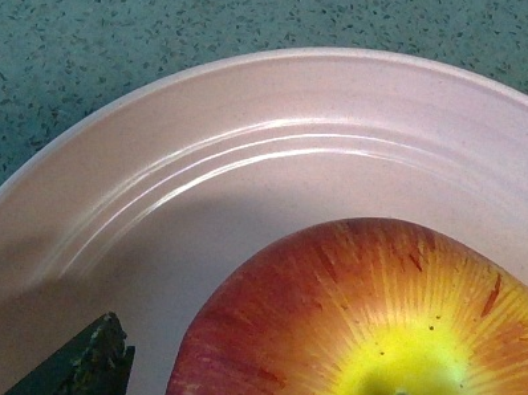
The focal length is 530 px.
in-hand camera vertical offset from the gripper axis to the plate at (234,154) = 0.8 centimeters up
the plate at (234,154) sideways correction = 2.4 centimeters left
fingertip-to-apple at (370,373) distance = 2.9 centimeters
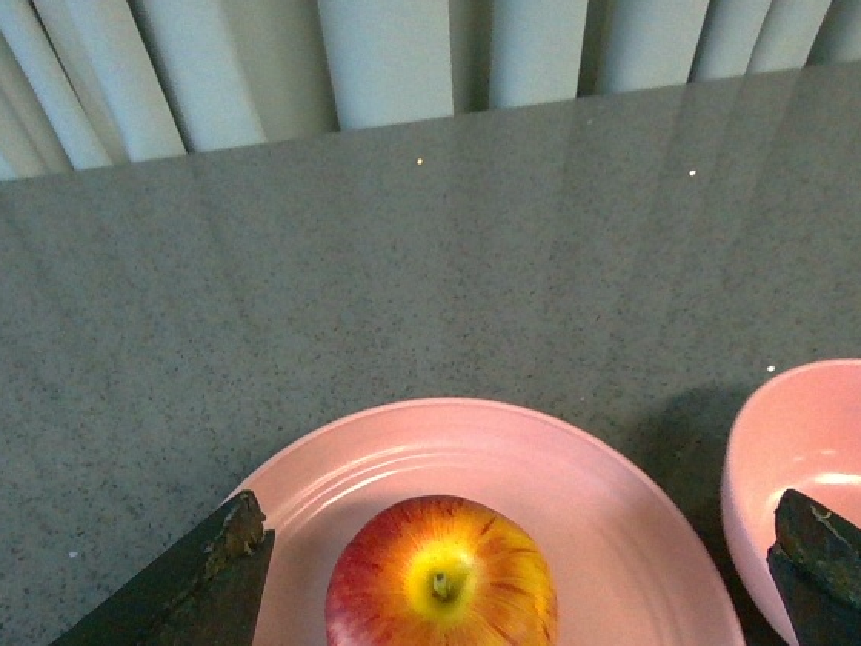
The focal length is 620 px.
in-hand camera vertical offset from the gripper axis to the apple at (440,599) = 7.1 centimeters down
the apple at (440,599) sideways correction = 1.2 centimeters left
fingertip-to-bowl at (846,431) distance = 22.3 centimeters
